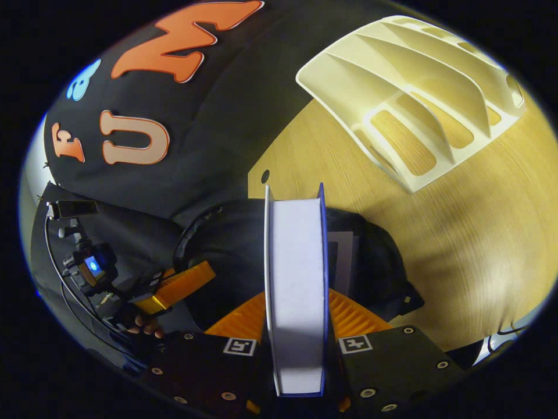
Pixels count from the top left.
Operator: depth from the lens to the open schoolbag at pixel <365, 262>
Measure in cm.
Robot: 24.4cm or so.
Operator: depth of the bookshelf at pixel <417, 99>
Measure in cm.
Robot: 21.0cm or so.
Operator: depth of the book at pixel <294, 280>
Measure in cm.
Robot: 10.6cm or so.
